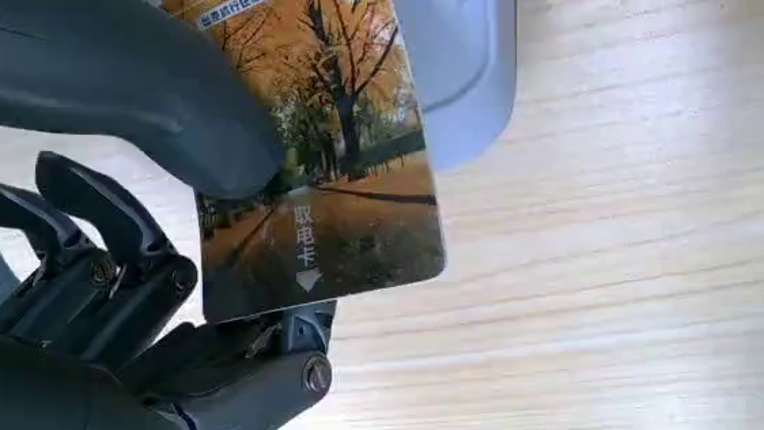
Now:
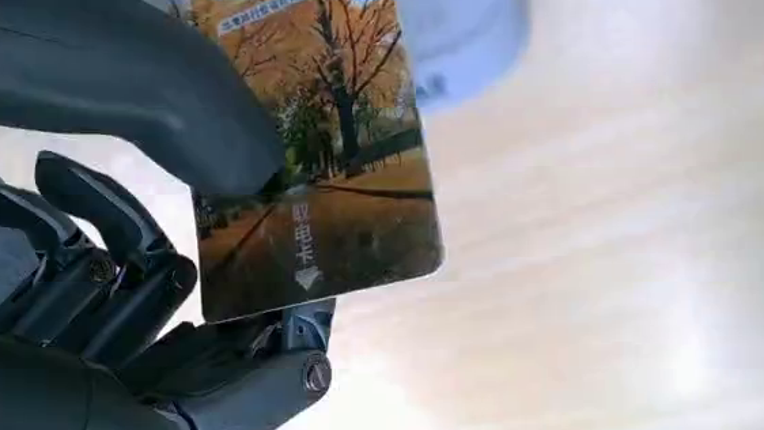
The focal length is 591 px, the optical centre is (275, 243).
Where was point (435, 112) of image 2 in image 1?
hidden
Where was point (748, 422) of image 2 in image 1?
out of view
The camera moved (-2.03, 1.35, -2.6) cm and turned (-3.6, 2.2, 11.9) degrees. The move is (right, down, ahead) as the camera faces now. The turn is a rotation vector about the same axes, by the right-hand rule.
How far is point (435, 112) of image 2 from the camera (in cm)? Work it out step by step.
Same point in image 1: hidden, so can't triangulate
Estimated depth ~ 18.9 cm
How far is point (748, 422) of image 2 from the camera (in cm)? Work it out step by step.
Same point in image 1: out of view, so can't triangulate
Estimated depth ~ 30.0 cm
